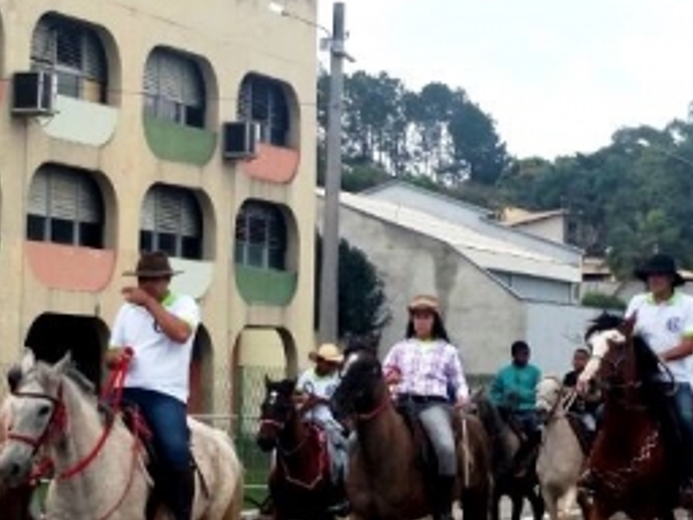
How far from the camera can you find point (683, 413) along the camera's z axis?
13408mm

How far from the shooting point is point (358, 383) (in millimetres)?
13258

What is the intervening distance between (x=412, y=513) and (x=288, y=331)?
99.5ft

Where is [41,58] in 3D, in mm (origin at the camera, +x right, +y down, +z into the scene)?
(-6219, -4117, 35453)

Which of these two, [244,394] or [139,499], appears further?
[244,394]

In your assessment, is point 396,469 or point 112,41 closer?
point 396,469

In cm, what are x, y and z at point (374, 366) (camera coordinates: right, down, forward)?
(22, 82, 1331)

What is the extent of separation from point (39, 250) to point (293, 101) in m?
10.5

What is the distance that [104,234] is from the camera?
37426 mm

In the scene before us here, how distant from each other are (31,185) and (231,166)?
695 cm

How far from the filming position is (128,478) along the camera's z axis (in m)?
10.4

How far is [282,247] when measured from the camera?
146 feet

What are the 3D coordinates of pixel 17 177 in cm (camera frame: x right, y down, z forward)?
(-650, -163, 3426)

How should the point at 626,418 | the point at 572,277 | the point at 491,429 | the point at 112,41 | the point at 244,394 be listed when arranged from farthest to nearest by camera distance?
the point at 572,277 → the point at 112,41 → the point at 244,394 → the point at 491,429 → the point at 626,418

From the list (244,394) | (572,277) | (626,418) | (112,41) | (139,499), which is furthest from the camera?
(572,277)

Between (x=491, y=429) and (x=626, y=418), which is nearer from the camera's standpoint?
(x=626, y=418)

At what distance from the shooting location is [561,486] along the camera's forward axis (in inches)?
717

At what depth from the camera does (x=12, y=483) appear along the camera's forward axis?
9.50 metres

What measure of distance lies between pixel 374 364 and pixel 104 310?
79.9 ft

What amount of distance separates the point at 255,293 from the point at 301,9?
23.1 feet

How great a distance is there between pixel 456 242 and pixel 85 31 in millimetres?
24404

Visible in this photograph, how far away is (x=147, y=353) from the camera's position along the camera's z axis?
10.8 m

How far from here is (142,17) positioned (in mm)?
37310
